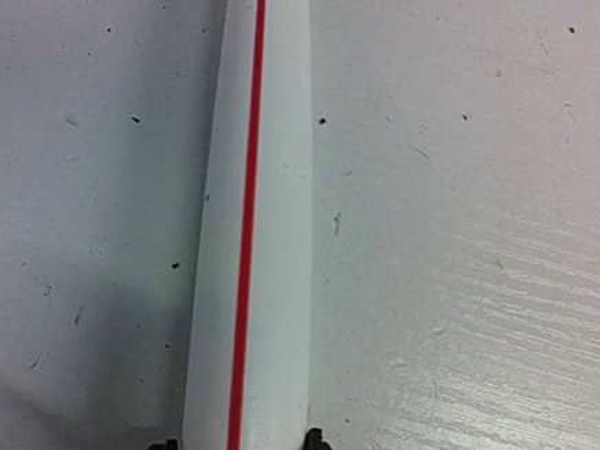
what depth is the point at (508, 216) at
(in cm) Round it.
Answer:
12 centimeters
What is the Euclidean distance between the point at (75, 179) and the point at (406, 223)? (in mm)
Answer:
96 millimeters
